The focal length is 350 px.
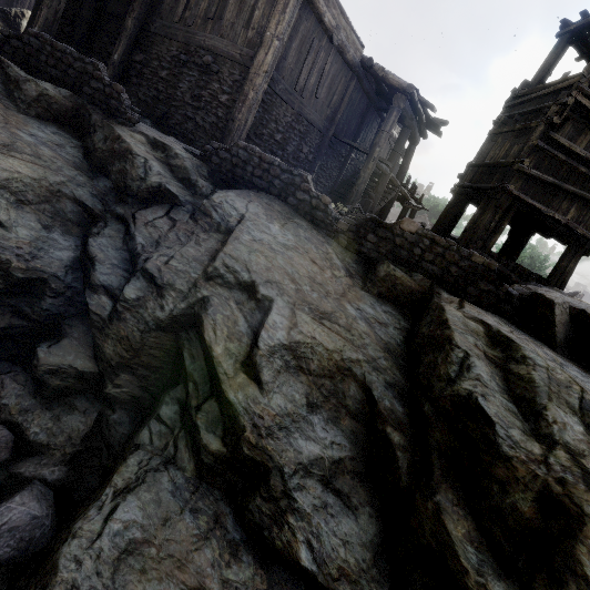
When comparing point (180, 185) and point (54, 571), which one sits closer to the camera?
point (54, 571)

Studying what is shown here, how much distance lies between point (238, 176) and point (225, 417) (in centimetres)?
491

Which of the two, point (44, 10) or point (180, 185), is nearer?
point (180, 185)

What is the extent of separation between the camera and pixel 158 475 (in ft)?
14.5

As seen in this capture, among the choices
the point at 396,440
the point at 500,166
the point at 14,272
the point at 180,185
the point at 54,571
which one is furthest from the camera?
the point at 500,166

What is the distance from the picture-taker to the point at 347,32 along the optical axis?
1152 cm

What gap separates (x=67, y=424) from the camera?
5490 mm

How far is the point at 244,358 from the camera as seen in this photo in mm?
4773

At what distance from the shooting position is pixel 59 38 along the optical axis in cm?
1235

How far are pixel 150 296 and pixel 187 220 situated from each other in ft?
5.86

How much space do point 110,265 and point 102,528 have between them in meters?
3.79

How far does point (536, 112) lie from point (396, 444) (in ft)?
39.2

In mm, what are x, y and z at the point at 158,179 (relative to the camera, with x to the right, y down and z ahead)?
(-2564, -2195, 6740)

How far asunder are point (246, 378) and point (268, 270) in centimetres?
180

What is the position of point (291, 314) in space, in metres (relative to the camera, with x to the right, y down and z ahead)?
(-0.04, 0.27, 5.11)

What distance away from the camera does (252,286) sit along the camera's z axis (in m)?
5.42

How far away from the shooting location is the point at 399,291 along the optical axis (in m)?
6.11

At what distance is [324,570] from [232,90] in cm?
1032

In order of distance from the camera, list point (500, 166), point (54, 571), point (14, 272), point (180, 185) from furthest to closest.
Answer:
point (500, 166)
point (180, 185)
point (14, 272)
point (54, 571)

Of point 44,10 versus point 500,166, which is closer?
point 44,10

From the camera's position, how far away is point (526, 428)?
3.66 meters

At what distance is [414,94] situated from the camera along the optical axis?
12412mm

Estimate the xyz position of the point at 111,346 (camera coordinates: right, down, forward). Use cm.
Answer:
(-276, 77, 556)
